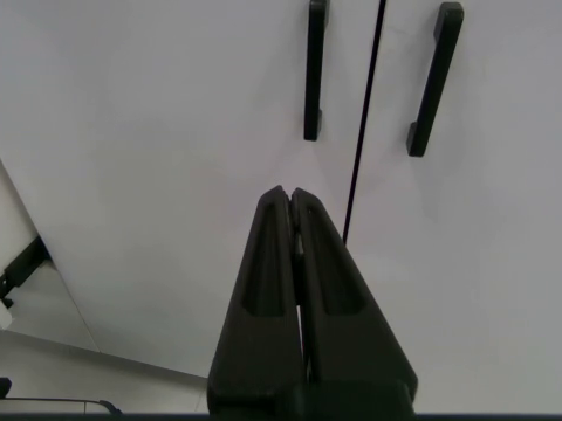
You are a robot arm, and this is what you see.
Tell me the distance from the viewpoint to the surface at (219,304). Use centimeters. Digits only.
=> 46.9
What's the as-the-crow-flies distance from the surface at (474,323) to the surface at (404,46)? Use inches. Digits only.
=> 11.1
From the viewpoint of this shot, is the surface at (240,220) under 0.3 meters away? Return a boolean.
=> False
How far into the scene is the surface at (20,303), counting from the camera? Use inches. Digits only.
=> 23.9
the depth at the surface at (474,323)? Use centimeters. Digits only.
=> 39.0
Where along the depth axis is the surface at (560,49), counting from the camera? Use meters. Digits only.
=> 0.239
